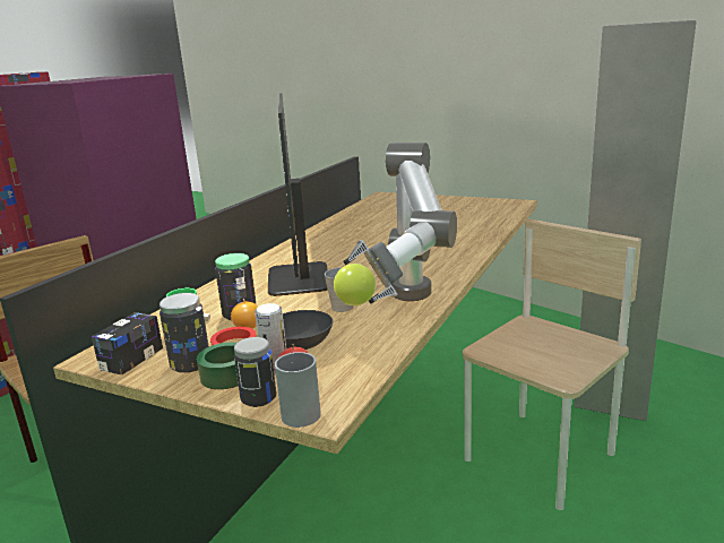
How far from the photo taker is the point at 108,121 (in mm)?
2556

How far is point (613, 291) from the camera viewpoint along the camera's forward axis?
6.849ft

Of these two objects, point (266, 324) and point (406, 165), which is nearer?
point (266, 324)

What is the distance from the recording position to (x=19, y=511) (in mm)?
2176

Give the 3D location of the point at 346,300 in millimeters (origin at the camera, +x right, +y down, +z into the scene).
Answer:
(-30, 56, 1173)

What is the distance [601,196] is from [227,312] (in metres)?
1.485

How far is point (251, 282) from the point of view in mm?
1459

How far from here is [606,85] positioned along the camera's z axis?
2.104 m

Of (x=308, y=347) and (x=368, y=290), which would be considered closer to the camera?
(x=368, y=290)

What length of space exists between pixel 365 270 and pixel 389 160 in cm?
36.1

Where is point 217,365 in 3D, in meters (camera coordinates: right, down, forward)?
(-0.276, 0.181, 1.159)

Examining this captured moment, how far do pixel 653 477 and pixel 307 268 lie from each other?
147.6cm

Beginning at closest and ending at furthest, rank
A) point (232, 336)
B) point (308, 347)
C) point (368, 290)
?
point (368, 290) < point (308, 347) < point (232, 336)

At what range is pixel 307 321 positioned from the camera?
1378mm

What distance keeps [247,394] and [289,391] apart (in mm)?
115

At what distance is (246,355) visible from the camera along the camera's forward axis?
1064 mm

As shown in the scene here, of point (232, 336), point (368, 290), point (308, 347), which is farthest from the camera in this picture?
point (232, 336)

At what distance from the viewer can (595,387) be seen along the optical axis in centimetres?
250.2

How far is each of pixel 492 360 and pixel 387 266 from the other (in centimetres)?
98.8

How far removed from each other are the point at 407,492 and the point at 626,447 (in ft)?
2.850

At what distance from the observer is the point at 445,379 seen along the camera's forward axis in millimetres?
2852

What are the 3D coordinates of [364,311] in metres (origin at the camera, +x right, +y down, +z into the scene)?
(0.007, 0.098, 1.471)

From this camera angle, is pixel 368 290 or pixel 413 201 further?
pixel 413 201
